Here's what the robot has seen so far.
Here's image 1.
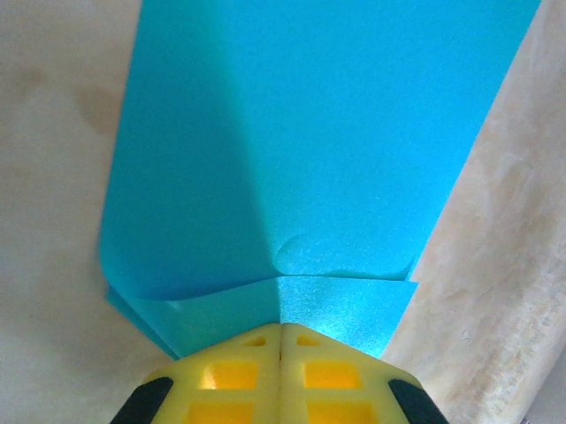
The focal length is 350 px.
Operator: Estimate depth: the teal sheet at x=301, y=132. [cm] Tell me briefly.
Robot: The teal sheet at x=301, y=132 sits about 7.4 cm away.
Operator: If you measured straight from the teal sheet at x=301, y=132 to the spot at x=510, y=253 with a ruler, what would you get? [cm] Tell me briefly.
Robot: My estimate is 17.0 cm.
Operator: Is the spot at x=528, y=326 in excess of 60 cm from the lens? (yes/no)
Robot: no
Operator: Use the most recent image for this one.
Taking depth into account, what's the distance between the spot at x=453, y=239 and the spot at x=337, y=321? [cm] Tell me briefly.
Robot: Somewhere around 6.3 cm.
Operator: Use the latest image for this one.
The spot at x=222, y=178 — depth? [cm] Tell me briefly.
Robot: 6.7 cm, roughly.
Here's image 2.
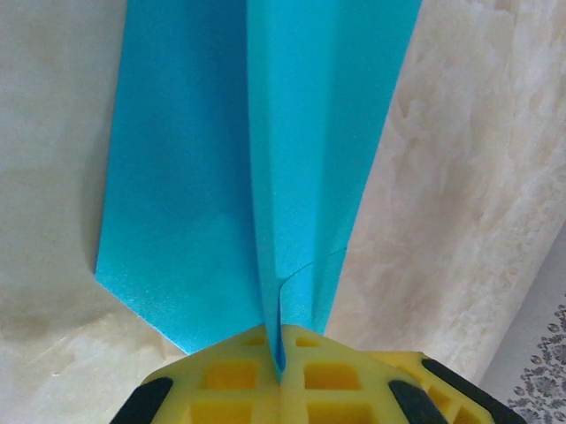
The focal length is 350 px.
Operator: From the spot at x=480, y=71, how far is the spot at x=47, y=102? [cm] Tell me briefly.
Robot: Estimated: 18.9 cm.
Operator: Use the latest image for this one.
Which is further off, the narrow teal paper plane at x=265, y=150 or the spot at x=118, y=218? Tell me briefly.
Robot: It's the narrow teal paper plane at x=265, y=150.
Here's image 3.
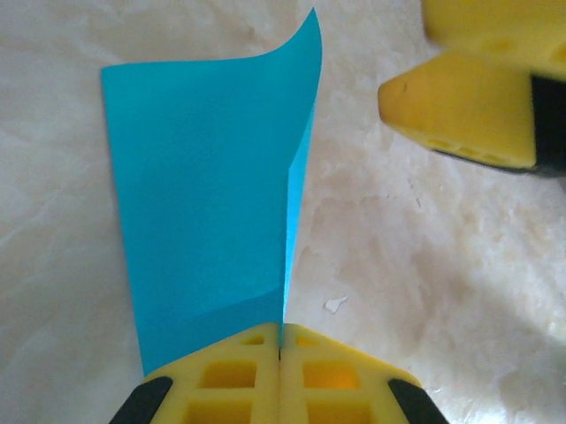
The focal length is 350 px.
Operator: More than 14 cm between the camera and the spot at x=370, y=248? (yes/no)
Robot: yes
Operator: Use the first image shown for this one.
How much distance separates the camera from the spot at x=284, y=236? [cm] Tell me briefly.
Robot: The camera is 8.2 cm from the spot at x=284, y=236.
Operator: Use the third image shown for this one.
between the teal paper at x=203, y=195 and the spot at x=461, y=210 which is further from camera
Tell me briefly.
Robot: the spot at x=461, y=210
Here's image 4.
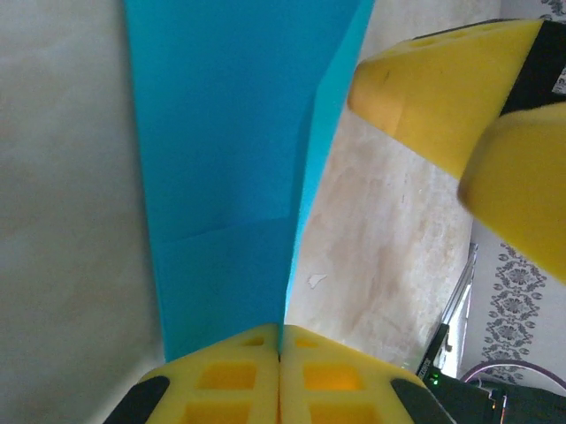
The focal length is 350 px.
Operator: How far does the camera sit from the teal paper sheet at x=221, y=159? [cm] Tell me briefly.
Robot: About 8.6 cm from the camera.
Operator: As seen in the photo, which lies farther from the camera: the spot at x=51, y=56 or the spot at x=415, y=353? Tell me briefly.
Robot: That's the spot at x=415, y=353.
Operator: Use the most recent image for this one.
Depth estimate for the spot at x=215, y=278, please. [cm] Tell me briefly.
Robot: 9.3 cm.
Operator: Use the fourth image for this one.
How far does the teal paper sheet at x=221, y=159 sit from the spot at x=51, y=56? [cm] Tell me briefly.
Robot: Straight line: 3.9 cm.
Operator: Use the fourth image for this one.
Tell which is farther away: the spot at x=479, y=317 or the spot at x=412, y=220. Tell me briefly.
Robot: The spot at x=479, y=317 sits farther back.
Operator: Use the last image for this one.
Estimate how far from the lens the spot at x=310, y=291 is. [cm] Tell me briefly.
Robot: The spot at x=310, y=291 sits about 15.7 cm away.
